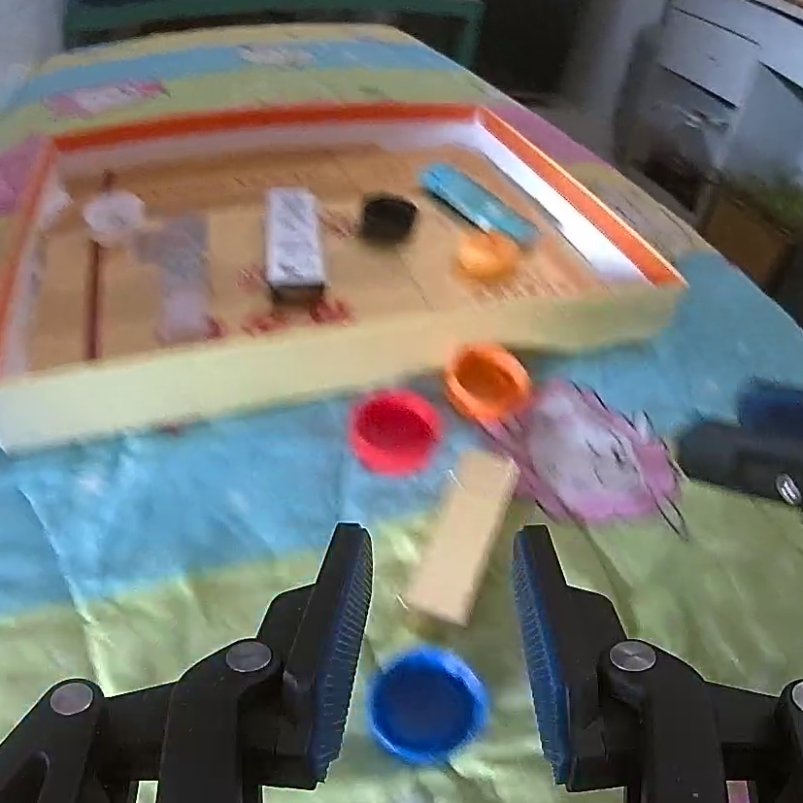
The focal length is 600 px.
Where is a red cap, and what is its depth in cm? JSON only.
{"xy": [395, 428], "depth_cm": 21.2}
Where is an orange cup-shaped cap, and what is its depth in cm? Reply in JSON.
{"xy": [486, 381], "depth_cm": 23.6}
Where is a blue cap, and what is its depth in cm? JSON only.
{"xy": [427, 696], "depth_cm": 14.8}
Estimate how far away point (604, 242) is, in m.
0.32
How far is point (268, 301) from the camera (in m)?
0.25
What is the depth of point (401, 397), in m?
0.21
